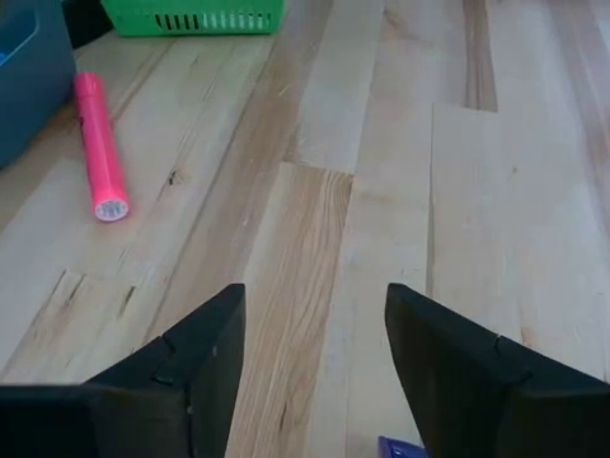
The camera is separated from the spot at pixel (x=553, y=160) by 263 millimetres.
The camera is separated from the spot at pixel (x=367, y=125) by 273 millimetres.
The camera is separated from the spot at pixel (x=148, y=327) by 185 millimetres.
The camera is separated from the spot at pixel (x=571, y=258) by 220 millimetres.
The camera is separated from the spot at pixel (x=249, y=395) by 171 millimetres.
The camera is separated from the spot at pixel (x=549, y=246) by 224 millimetres.
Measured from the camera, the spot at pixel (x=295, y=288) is 201 millimetres away.
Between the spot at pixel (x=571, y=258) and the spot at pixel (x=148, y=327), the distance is 215 millimetres.
